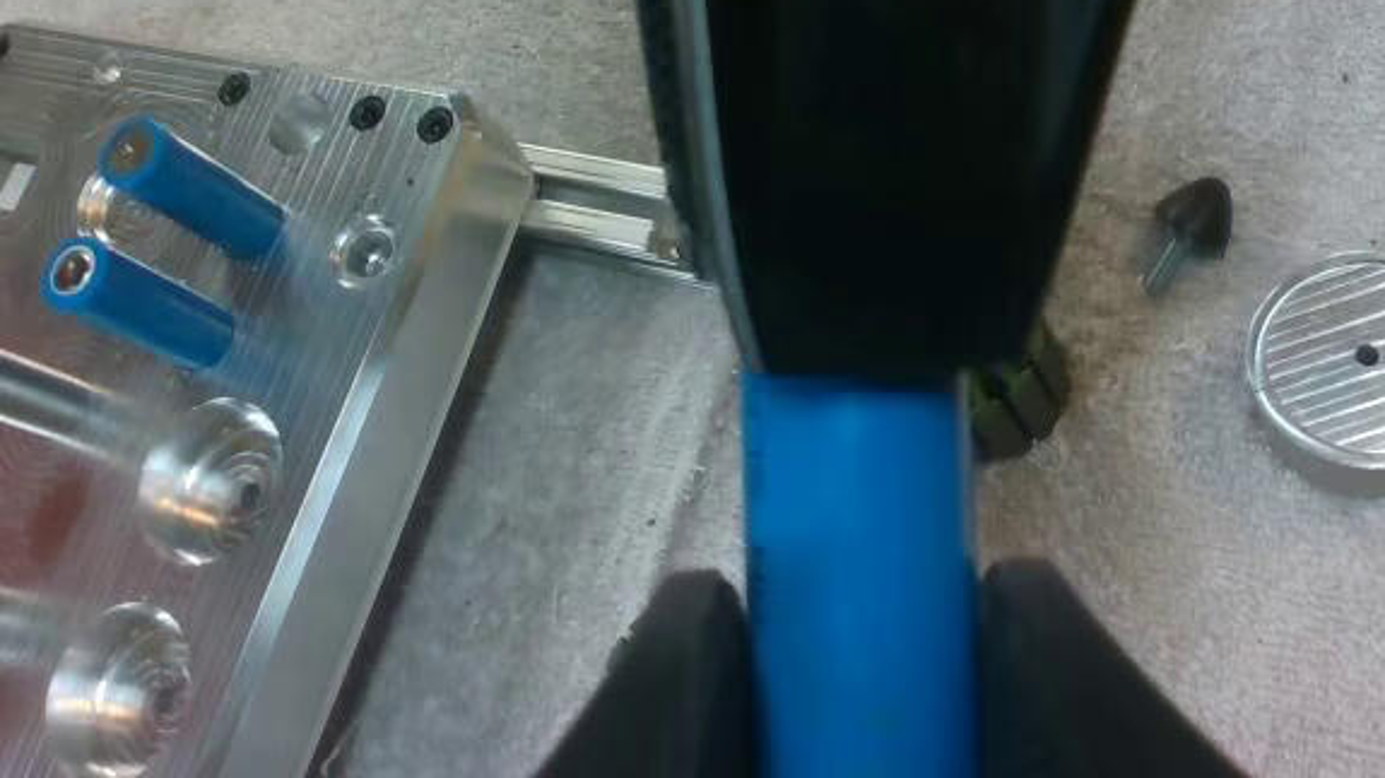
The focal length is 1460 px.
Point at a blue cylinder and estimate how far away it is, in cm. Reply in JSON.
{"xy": [148, 162], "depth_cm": 33.8}
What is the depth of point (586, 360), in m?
0.40
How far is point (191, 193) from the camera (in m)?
0.35
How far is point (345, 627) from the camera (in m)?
0.36
